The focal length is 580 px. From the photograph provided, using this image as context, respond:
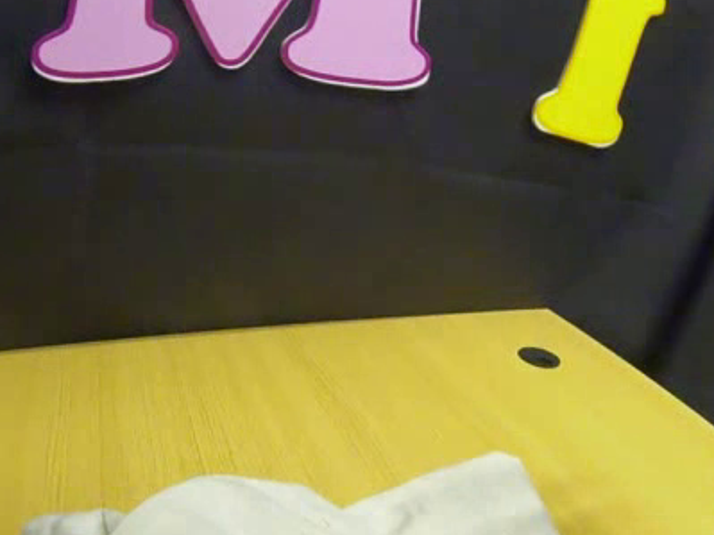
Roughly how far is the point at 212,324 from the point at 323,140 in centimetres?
25.9

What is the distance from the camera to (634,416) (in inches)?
22.20

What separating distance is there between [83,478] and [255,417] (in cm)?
16.6

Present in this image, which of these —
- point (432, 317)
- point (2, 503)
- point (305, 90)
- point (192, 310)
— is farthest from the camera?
point (432, 317)

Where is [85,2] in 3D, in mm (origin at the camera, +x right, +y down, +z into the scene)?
(-179, -232, 343)

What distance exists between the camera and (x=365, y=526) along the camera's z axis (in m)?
0.333

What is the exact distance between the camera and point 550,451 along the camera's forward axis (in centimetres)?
47.9

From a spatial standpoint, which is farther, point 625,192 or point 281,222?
point 625,192

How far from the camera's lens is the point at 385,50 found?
0.472 meters

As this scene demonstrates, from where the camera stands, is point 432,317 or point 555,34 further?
point 432,317

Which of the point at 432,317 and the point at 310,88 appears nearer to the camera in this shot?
the point at 310,88

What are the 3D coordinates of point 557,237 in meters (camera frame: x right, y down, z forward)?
(0.252, -0.053, 0.697)

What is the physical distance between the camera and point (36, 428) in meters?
0.427

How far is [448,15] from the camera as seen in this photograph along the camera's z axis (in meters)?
0.464

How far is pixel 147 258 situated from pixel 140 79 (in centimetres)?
20.1

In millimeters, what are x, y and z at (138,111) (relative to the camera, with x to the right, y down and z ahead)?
(-165, -149, 422)

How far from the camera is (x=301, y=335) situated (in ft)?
2.159

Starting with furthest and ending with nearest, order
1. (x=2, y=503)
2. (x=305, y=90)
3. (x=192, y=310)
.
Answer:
(x=192, y=310) > (x=305, y=90) > (x=2, y=503)

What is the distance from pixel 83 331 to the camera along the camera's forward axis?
21.65 inches

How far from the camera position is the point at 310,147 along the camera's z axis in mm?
507

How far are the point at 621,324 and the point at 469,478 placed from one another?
52.8 centimetres

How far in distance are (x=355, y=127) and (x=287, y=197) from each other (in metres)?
0.098

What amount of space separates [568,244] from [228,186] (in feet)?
1.449
